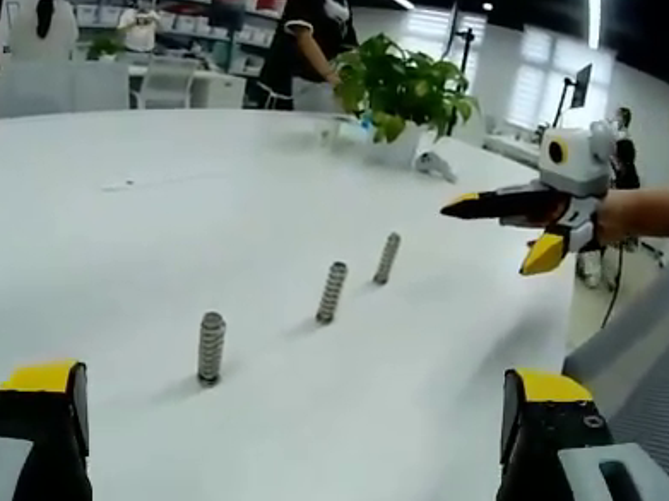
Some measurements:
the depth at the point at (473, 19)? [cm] Approximately 417.9 cm
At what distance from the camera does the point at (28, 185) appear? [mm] Approximately 377 mm
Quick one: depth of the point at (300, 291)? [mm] Approximately 349 mm
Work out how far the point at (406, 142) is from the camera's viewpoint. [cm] Approximately 89.2 cm
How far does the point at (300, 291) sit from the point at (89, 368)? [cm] Approximately 20.5 cm
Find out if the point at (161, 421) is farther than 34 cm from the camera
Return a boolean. False
